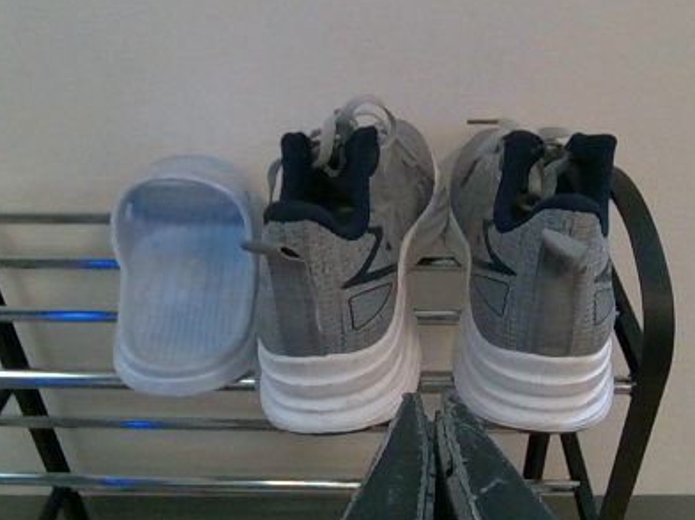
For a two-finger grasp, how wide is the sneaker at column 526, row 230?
about 6.5 cm

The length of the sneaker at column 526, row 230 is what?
about 14.9 cm

